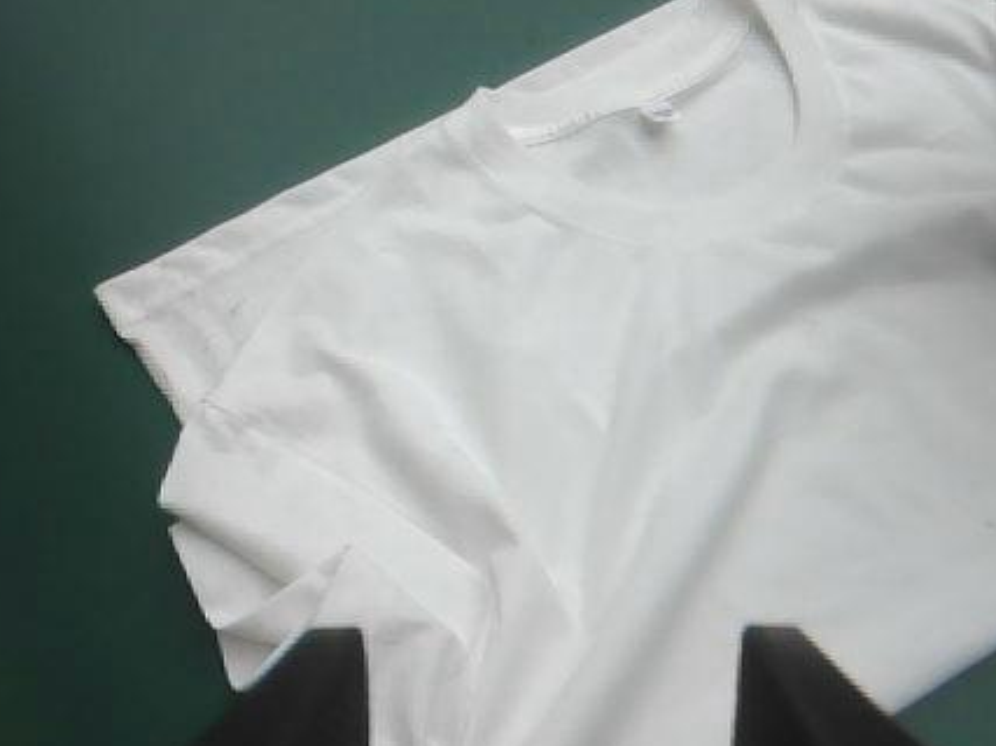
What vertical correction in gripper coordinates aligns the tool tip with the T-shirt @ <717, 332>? Down: 72 millimetres
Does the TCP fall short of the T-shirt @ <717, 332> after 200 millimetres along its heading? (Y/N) Y
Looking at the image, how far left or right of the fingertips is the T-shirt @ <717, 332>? Right: 72 millimetres
